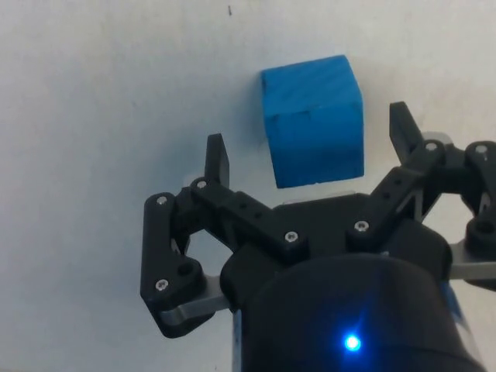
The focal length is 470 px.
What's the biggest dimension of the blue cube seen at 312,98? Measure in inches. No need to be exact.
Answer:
3 in
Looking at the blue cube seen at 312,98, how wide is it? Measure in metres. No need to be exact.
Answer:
0.05 m
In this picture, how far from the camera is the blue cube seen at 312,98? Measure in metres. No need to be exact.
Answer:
0.24 m
